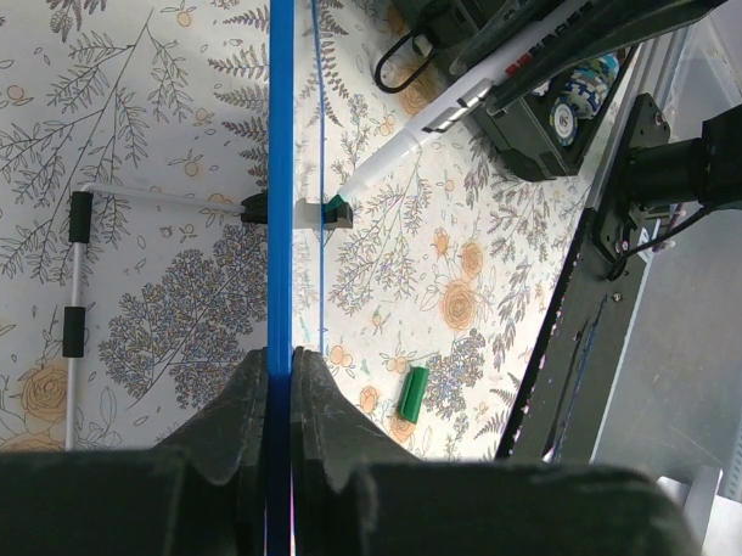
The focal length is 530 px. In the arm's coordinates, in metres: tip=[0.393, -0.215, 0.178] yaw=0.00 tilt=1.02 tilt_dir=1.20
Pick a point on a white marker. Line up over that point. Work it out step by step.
White marker: pixel (490, 72)
Where the gripper would land: (137, 342)
Offset right in the picture ≈ 0.053 m
Offset up in the picture ≈ 0.087 m
Picture right, in the arm's axes = (cos(yaw), sin(yaw)) = (cos(0.00), sin(0.00)) = (1.000, 0.000)
Picture up, in the arm's axes = (-sin(yaw), cos(yaw)) = (0.000, 1.000)
Move = offset right × picture right + offset up × picture up = 0.053 × (1.000, 0.000) + 0.087 × (0.000, 1.000) = (0.053, 0.087) m
Goal = tip + move = (0.393, -0.215) + (0.053, 0.087) = (0.446, -0.128) m
Length of the move = √(0.053² + 0.087²) = 0.102 m
Lined up already (within 0.02 m)? 0.102 ≥ 0.02, so no
